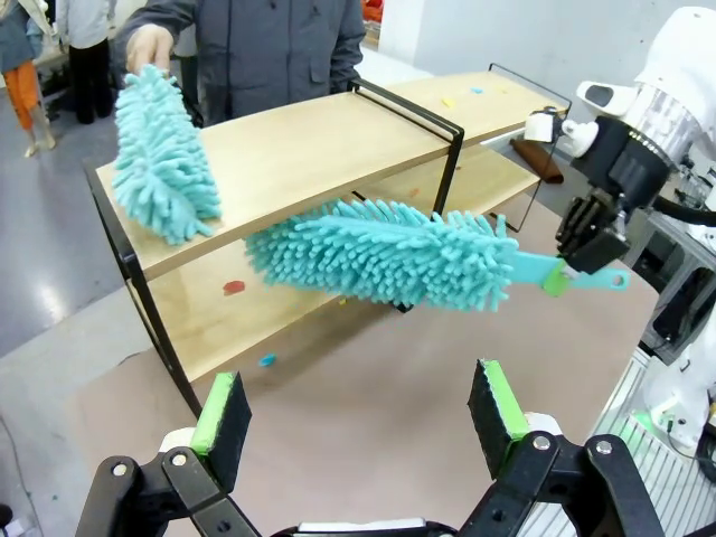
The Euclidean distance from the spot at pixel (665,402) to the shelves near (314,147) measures 91.5 centimetres.
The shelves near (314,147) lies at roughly 44.9 centimetres from the camera.
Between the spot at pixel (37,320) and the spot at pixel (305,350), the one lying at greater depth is the spot at pixel (37,320).
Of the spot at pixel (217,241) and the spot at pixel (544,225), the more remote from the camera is the spot at pixel (544,225).
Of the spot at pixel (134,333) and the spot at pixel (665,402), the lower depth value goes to the spot at pixel (665,402).
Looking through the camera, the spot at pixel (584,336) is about 73.6 centimetres away.
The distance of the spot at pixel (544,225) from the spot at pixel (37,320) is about 219.6 centimetres.
